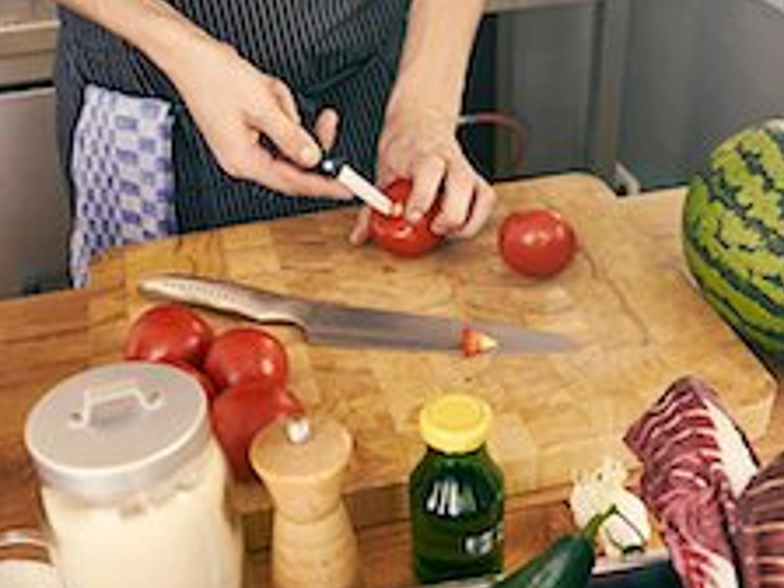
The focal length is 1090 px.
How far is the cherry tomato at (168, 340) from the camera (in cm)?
97.6
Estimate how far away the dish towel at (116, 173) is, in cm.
137.8
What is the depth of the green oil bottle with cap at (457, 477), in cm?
73.2
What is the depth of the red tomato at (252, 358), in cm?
94.7
